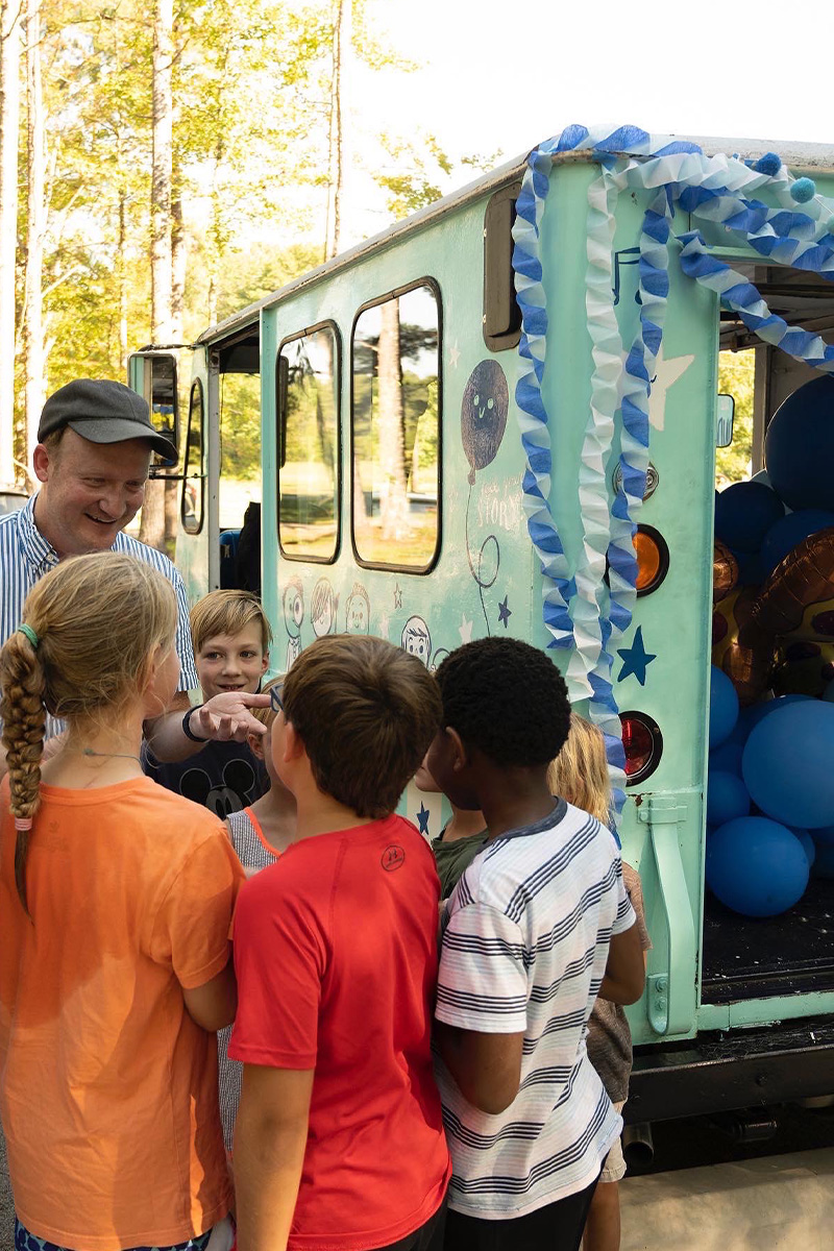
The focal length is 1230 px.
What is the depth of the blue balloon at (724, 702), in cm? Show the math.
Edges: (714, 666), (712, 749)
Physical size: about 28.4 cm
Size in pixels = sqrt((714 - 712)^2 + (749 - 666)^2) = 83 px
Distance = focal length * physical size / size in pixels = 1230 * 28.4 / 83 = 420.9 cm
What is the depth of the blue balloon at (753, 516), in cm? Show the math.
Edges: (749, 481), (749, 553)
Physical size: about 30.0 cm
Size in pixels = 553 - 481 = 72 px
Distance = focal length * physical size / size in pixels = 1230 * 30.0 / 72 = 512.5 cm
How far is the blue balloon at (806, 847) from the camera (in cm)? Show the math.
Edges: (793, 829), (812, 867)
Physical size: about 14.4 cm
Size in pixels = sqrt((812 - 793)^2 + (867 - 829)^2) = 42 px
Distance = focal length * physical size / size in pixels = 1230 * 14.4 / 42 = 421.7 cm
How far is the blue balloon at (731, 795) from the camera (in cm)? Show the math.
Edges: (718, 770), (718, 827)
Physical size: about 19.4 cm
Size in pixels = 827 - 770 = 57 px
Distance = focal length * physical size / size in pixels = 1230 * 19.4 / 57 = 418.6 cm
